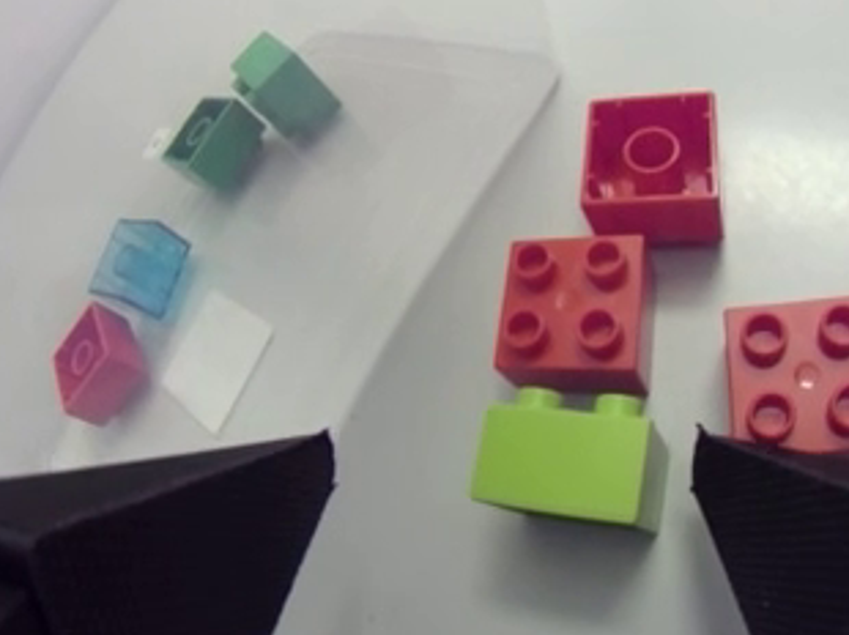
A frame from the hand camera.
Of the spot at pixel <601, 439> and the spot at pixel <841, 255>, the spot at pixel <601, 439> is higher.
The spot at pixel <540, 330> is 0.023 meters above the table.
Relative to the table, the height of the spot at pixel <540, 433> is 0.031 meters.
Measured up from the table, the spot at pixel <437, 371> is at 0.000 meters.
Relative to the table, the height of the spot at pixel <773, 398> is 0.021 meters.
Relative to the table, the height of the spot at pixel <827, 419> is 0.020 meters.
